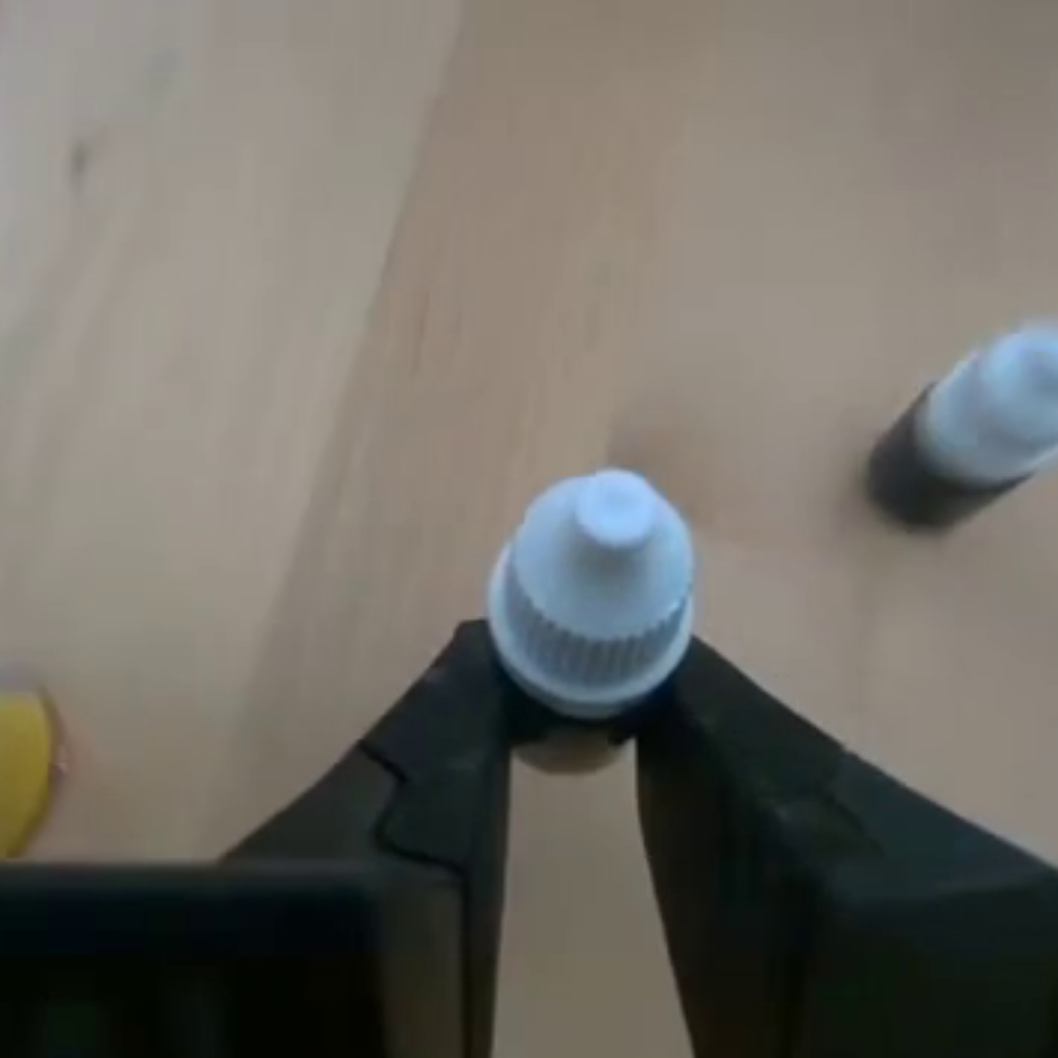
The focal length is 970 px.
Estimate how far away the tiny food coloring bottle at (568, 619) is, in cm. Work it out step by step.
True size ≈ 1.7 cm
Edges: (493, 619), (689, 619)
Size in the image = 689 - 493 = 196 px
Distance = focal length * true size / size in the image = 970 * 1.7 / 196 = 8.4 cm
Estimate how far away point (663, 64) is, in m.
0.188
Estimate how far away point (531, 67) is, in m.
0.190
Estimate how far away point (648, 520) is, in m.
0.075
